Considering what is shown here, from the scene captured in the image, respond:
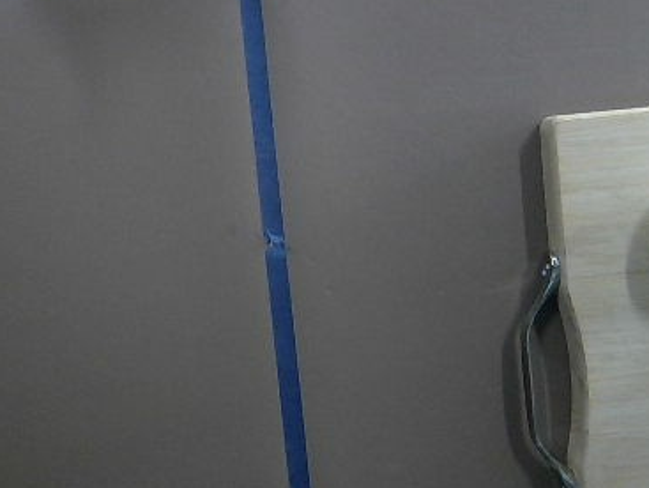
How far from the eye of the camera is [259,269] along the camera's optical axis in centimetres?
38.5

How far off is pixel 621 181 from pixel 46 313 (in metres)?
0.27

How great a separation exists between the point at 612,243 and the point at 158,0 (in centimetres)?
23.5

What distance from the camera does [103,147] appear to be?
37.4 centimetres

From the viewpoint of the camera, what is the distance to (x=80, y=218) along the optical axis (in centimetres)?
37.6

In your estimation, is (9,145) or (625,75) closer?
(9,145)

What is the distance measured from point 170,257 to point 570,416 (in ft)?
0.66

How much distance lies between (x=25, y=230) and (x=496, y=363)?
0.751ft

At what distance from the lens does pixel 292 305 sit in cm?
38.8

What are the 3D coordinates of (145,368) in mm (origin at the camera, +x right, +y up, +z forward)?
(-84, -59, 384)

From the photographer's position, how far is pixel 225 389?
0.39m

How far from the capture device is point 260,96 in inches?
14.94

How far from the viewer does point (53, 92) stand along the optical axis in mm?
370

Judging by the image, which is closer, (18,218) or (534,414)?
(18,218)

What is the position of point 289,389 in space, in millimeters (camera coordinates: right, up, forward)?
(-17, -68, 391)

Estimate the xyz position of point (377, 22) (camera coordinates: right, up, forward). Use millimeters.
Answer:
(25, 103, 382)

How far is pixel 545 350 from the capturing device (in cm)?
40.0

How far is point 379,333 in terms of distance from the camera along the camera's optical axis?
393mm

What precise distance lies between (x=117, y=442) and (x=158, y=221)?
10.6 centimetres

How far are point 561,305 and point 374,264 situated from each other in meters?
0.09
